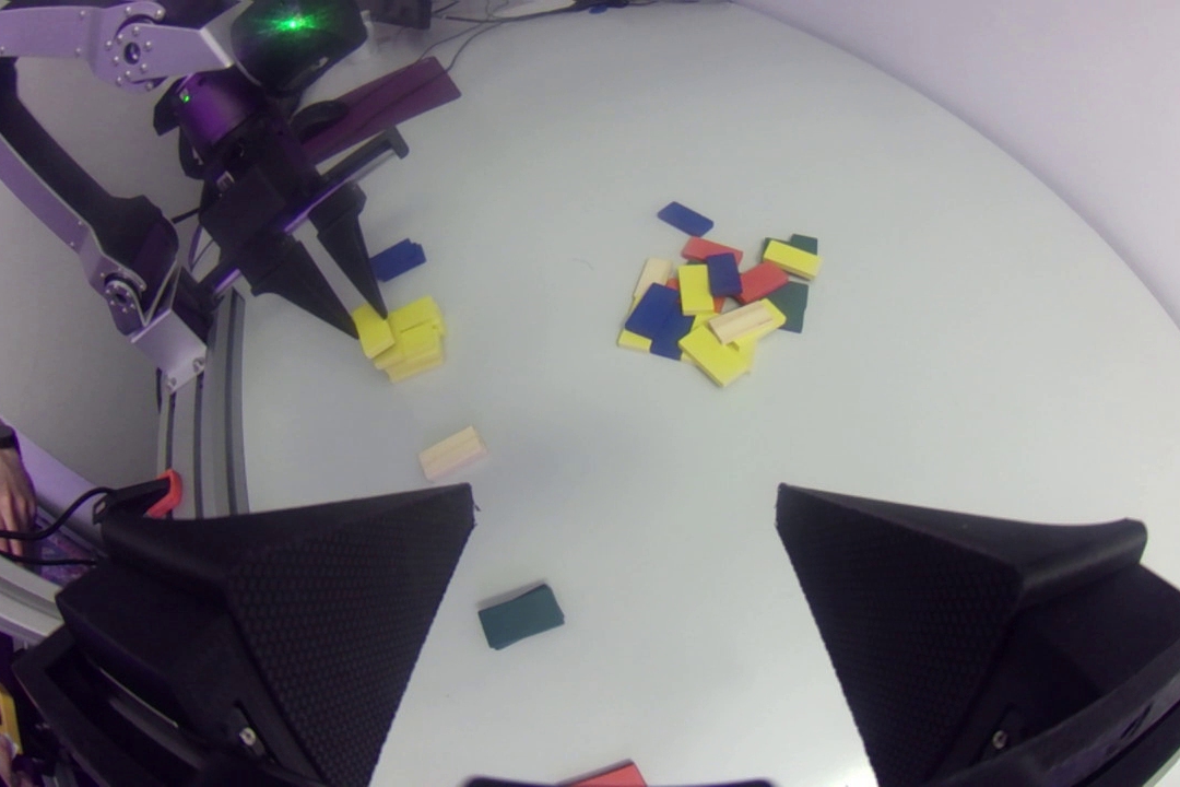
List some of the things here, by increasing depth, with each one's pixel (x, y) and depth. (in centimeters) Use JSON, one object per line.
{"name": "dark green block", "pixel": [537, 610], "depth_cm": 23.1}
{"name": "blue block", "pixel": [664, 343], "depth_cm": 32.2}
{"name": "blue block", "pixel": [659, 302], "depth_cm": 33.5}
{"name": "dark green block", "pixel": [791, 298], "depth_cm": 33.6}
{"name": "blue block", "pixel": [723, 274], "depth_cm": 33.9}
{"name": "red block", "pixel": [765, 278], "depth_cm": 34.2}
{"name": "blue block", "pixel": [405, 255], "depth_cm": 38.3}
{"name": "blue block", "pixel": [676, 214], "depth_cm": 39.4}

